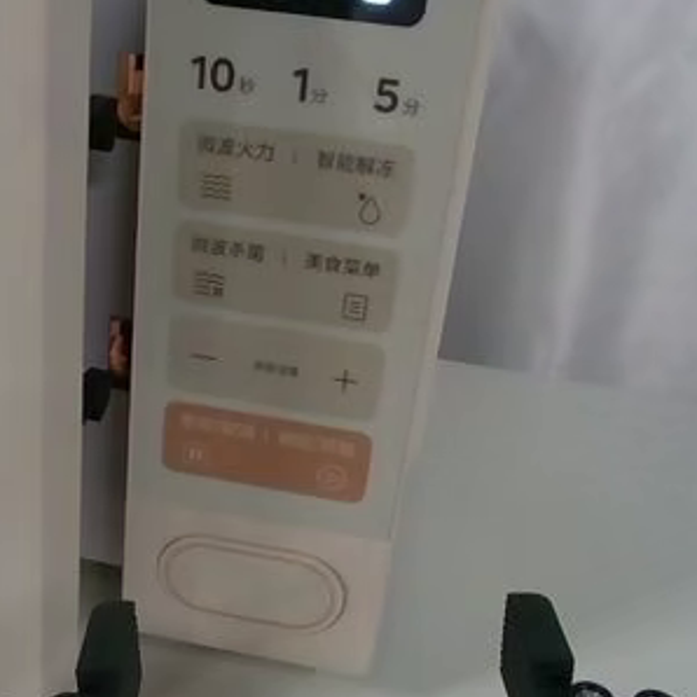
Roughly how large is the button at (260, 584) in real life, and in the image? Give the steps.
Actual size ≈ 5.7 cm
Opposite edges: (160, 564), (344, 601)
Apparent size = √((344 − 160)² + (601 − 564)²) = 188 px
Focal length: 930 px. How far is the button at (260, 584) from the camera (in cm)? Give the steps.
Depth = focal length × actual size / apparent size = 930 × 5.7 / 188 = 28.2 cm
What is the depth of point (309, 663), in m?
0.29
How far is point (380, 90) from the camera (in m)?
0.22
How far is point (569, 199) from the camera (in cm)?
58.6
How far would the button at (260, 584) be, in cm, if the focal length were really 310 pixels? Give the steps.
Depth = focal length × actual size / apparent size = 310 × 5.7 / 188 = 9.4 cm
